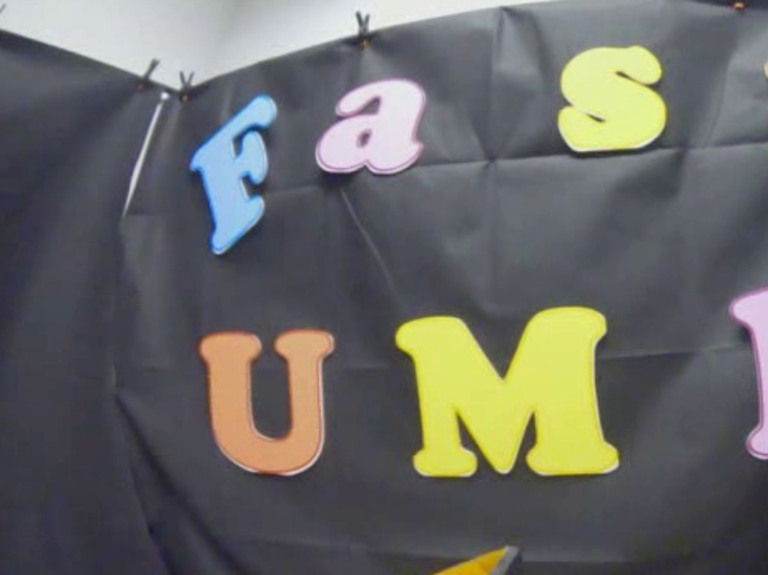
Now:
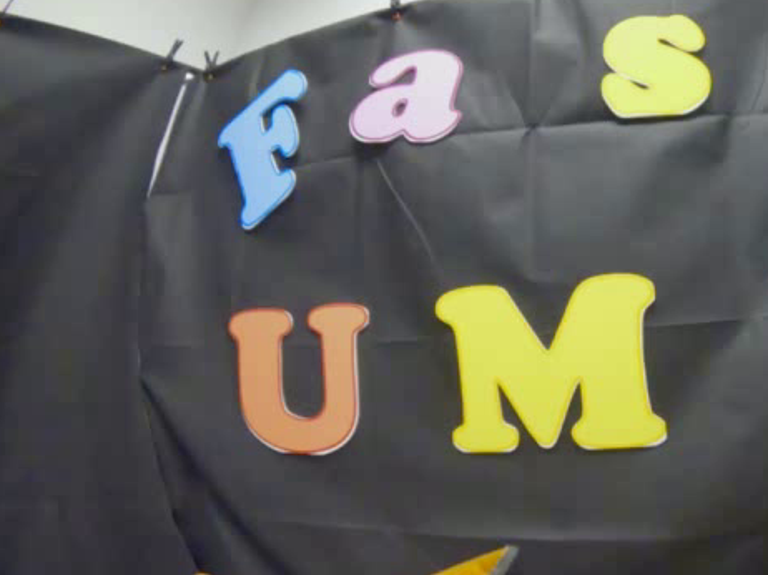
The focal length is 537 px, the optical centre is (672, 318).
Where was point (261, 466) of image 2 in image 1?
[232, 484]
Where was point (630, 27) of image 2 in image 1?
[589, 59]
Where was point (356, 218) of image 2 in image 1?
[321, 247]
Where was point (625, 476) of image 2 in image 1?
[578, 501]
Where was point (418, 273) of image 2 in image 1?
[379, 302]
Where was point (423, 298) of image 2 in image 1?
[384, 327]
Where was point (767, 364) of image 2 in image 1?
[715, 396]
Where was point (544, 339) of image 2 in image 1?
[500, 369]
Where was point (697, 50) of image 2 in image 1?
[653, 83]
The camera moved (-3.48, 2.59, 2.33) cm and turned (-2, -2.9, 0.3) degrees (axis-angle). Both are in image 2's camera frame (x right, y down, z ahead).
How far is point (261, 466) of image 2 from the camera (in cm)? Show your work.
Match in image 1: (232, 484)
Lens distortion: too large to triangulate
Estimated depth ≈ 71.8 cm
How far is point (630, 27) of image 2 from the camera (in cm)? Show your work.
Match in image 1: (589, 59)
Lens distortion: too large to triangulate
Estimated depth ≈ 82.0 cm
